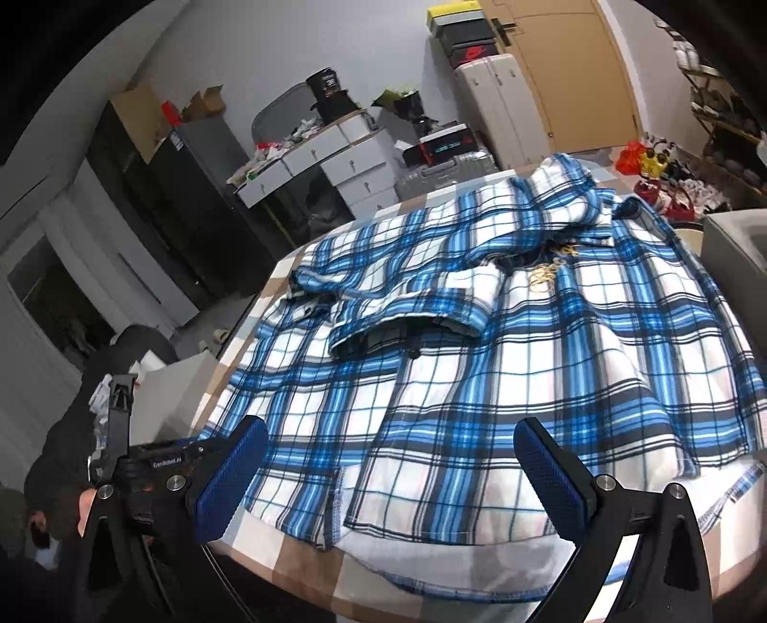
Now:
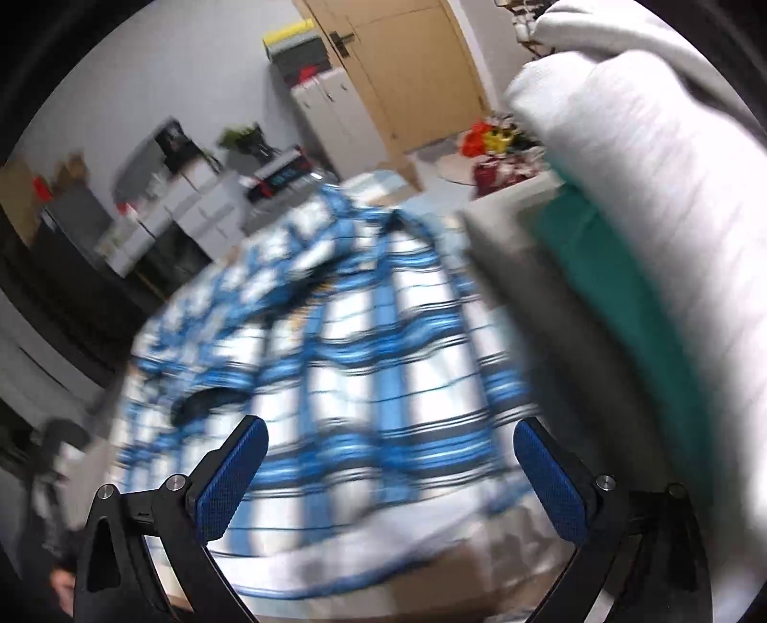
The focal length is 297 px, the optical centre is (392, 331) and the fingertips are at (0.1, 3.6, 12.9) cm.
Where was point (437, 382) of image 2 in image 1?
[701, 367]
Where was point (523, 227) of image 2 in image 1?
[758, 250]
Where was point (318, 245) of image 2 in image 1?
[571, 204]
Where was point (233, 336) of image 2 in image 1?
[462, 269]
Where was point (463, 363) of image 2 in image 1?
[721, 355]
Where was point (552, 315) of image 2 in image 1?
out of view
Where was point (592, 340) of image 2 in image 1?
out of view
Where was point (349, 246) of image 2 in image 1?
[594, 217]
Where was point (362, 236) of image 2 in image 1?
[601, 211]
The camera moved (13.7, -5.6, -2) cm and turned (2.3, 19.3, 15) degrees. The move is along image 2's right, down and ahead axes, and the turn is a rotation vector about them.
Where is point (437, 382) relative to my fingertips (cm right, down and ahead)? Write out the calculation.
Match in image 1: (701, 367)
Lens distortion: too large to triangulate
Depth by eye ≈ 20.2 cm
Right of the camera = (x − centre x) × depth ÷ focal length = (437 − 392) × 20.2 ÷ 297 = 3.1 cm
Down from the camera = (y − centre y) × depth ÷ focal length = (382 − 331) × 20.2 ÷ 297 = 3.5 cm
Offset = (right, down, depth) − fingertips = (3.1, 3.5, 20.2) − (0.1, 3.6, 12.9) = (3.0, -0.1, 7.3) cm
If I closed now, would that point be between the fingertips? no
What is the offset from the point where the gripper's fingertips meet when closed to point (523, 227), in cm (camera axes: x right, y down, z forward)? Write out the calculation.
Match in image 1: (758, 250)
Lens distortion: too large to triangulate
Depth by eye ≈ 20.4 cm
Right of the camera ≈ 10.1 cm
Down from the camera ≈ -8.0 cm
Offset = (right, down, depth) − fingertips = (10.1, -8.0, 20.4) − (0.1, 3.6, 12.9) = (10.0, -11.6, 7.5) cm
If I closed now, would that point be between the fingertips? no
